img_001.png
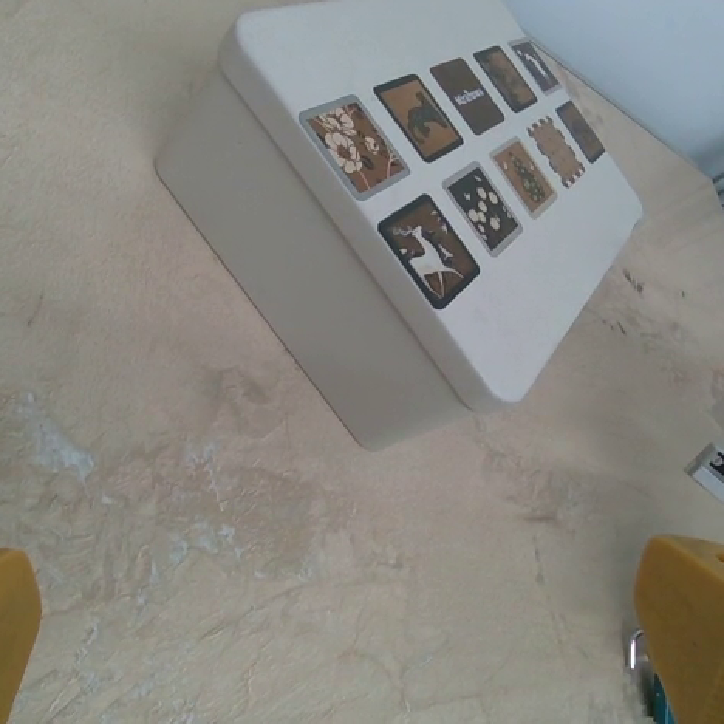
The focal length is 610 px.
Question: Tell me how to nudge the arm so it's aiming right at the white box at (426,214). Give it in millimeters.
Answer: 38 millimeters right, 15 millimeters up

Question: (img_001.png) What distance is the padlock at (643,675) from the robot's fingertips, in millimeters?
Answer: 343 millimeters

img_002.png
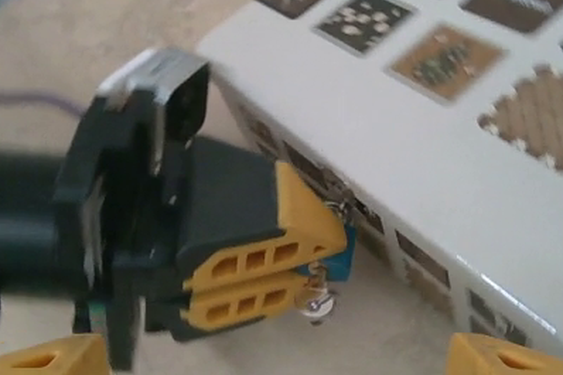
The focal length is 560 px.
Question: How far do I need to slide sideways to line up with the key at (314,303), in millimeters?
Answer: 16 millimeters right

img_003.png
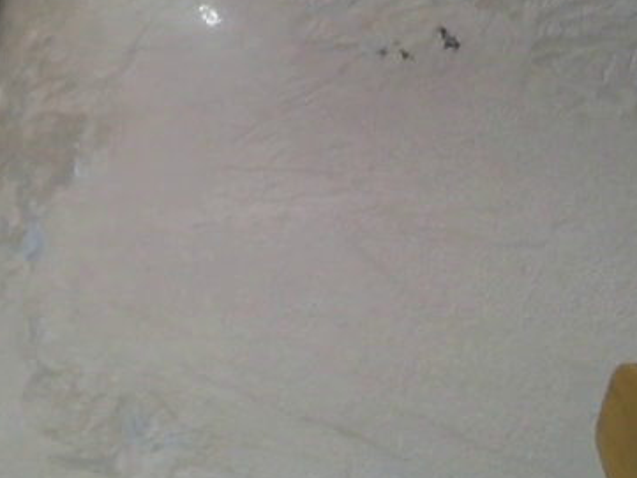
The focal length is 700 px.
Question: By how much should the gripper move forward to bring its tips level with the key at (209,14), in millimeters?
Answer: 238 millimeters

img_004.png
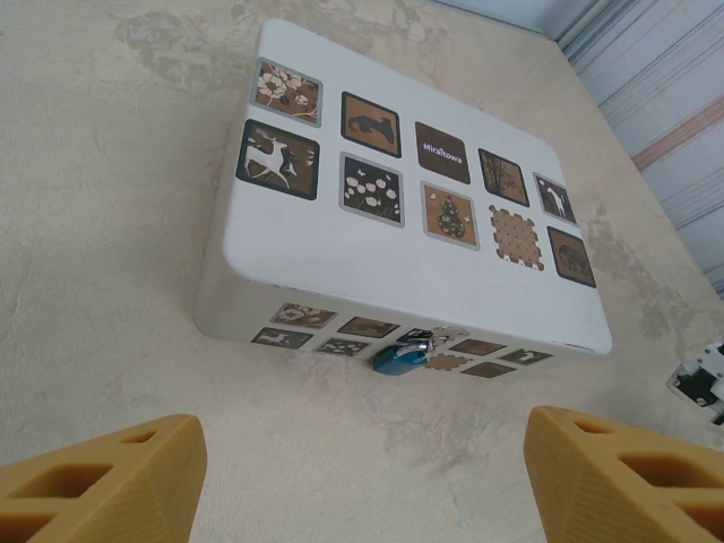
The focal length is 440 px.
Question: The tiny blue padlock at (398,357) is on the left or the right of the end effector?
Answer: right

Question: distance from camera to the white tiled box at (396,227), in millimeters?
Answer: 231 millimeters

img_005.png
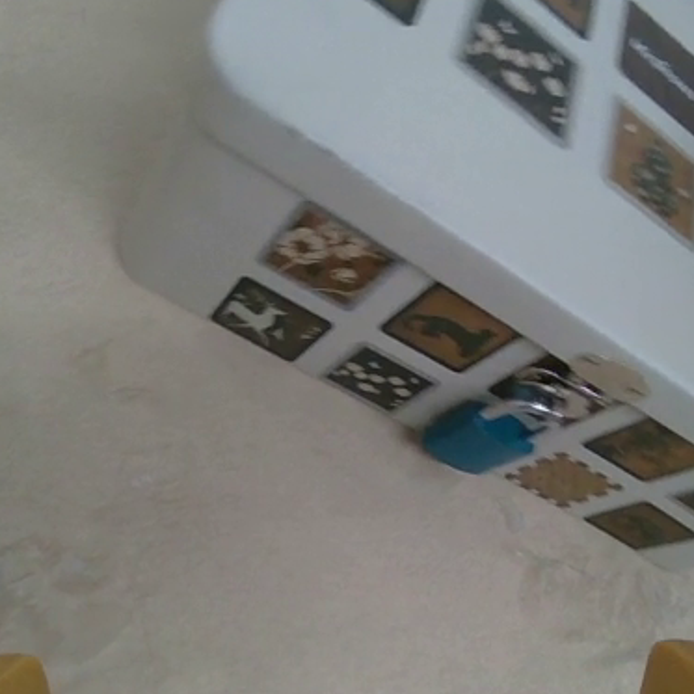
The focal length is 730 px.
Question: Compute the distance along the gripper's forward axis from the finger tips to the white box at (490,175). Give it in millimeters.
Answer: 106 millimeters

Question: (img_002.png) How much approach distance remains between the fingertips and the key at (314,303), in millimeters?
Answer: 113 millimeters

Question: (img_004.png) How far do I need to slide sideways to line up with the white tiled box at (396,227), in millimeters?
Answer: 18 millimeters right

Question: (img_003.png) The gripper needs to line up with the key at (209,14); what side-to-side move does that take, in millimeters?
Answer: 20 millimeters left

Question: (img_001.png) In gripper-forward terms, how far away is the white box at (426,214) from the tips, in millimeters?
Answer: 168 millimeters

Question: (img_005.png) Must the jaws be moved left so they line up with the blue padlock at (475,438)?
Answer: no

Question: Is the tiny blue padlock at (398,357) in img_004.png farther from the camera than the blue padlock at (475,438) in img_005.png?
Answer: yes

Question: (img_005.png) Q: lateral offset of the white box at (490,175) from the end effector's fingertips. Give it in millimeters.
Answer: 35 millimeters right

